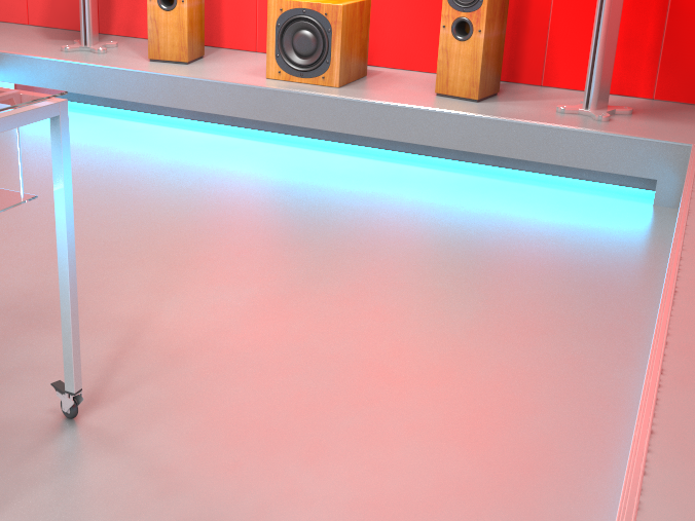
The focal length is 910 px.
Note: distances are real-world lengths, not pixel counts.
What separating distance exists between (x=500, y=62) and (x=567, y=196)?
775mm

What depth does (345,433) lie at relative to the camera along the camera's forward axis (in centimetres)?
191

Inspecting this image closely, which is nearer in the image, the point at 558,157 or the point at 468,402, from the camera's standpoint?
the point at 468,402

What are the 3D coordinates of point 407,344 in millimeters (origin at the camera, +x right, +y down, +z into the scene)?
(150, 209, 2291)

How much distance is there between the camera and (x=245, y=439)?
1866mm

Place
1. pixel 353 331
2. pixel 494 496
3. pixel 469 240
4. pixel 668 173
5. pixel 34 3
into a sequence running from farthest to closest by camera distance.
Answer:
pixel 34 3 > pixel 668 173 > pixel 469 240 > pixel 353 331 > pixel 494 496

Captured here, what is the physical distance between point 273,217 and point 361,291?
65cm

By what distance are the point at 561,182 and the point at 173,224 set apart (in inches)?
63.2

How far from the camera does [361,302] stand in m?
2.51

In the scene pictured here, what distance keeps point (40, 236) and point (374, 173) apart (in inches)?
54.6

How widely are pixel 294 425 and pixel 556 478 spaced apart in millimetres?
536

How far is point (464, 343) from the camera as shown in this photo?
231 cm

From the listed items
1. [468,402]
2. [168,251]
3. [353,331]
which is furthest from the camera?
[168,251]

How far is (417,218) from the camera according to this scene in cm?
318

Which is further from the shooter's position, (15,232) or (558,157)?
(558,157)

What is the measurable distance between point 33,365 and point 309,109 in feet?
6.76

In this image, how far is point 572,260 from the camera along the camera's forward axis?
2.89 metres

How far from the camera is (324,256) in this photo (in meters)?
2.81

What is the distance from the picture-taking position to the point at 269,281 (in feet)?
8.56

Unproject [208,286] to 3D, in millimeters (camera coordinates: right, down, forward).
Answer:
(-390, 72, 2553)

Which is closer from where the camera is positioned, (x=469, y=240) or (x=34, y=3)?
(x=469, y=240)

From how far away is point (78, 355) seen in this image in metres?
1.83

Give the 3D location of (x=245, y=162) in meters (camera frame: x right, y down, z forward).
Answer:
(-0.42, -0.40, 3.71)
